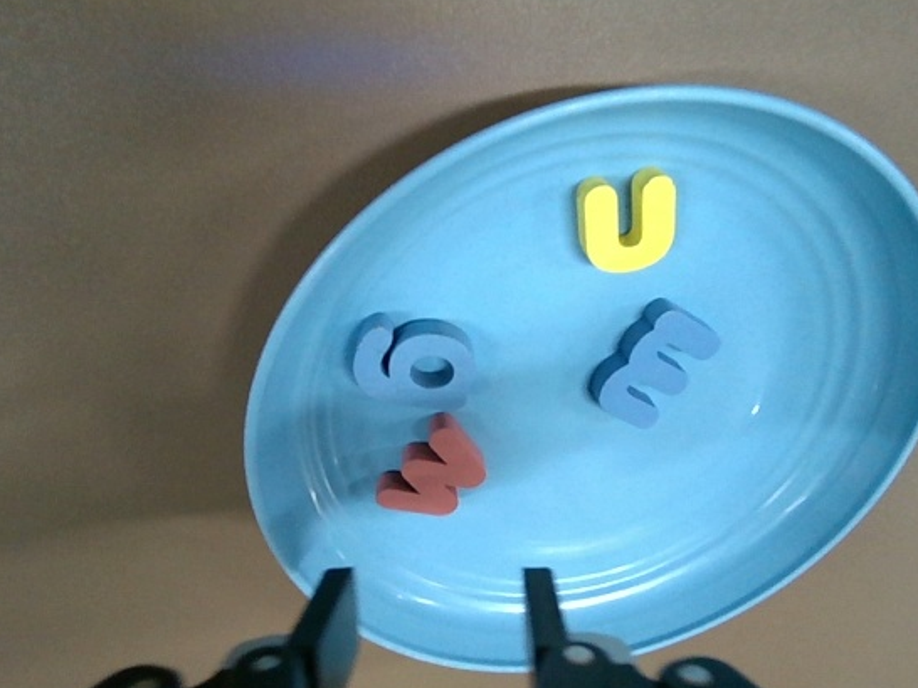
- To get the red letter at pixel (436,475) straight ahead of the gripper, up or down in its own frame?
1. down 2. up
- 2.
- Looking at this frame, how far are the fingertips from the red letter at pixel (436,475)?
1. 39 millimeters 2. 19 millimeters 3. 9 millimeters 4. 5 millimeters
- 1.
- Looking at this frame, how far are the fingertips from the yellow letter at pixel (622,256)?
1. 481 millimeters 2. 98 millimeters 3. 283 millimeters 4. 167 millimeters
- 2.
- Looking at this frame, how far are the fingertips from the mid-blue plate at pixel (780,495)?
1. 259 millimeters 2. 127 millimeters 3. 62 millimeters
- 2.
